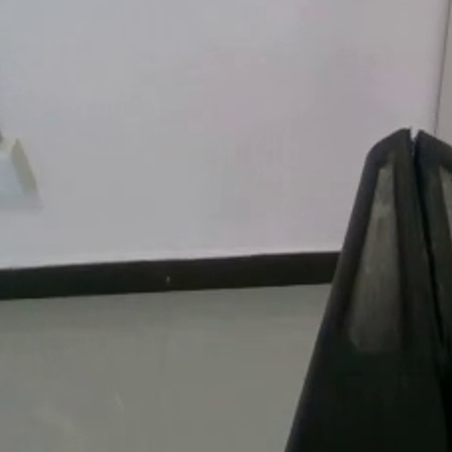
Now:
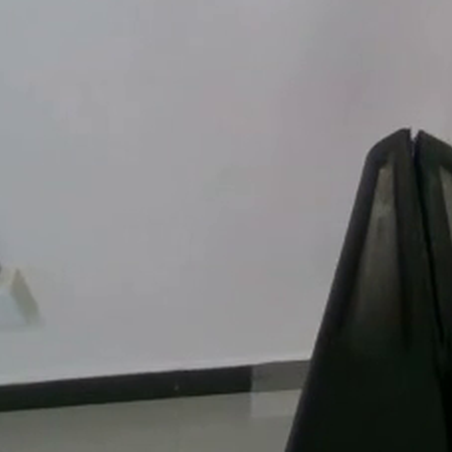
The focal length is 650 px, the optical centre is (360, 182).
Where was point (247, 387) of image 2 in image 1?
[235, 282]
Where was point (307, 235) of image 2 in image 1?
[296, 112]
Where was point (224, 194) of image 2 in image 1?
[217, 62]
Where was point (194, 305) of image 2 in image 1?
[187, 186]
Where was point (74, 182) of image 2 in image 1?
[75, 42]
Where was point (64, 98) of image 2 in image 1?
out of view
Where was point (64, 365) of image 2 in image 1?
[61, 250]
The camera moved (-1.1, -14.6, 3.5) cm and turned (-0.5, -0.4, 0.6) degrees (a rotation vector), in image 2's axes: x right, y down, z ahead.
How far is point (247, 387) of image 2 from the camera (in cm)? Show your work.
Same point in image 1: (235, 282)
Lens distortion: small
Without the rotation = (235, 282) rotated by (0.5, 0.4, -0.6) degrees = (241, 277)
Shift in y = 277 - 387 = -110 px
Pixels from centre = 277 - 182 = 95 px
Depth = (focal length × move down - pixels from centre × move ahead) / shift = (650 × (-14.6) - 95 × 3.5) / (-110) = (-9490 - 332.5) / (-110) = -9822.5 / (-110) = 89.3 cm
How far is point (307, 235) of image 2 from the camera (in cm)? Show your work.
Same point in image 1: (296, 112)
Lens distortion: small
Without the rotation = (296, 112) rotated by (0.5, 0.4, -0.6) degrees = (300, 107)
Shift in y = 107 - 235 = -128 px
Pixels from centre = 107 - 182 = -75 px
Depth = (focal length × move down - pixels from centre × move ahead) / shift = (650 × (-14.6) - (-75) × 3.5) / (-128) = (-9490 - (-262.5)) / (-128) = -9227.5 / (-128) = 72.1 cm
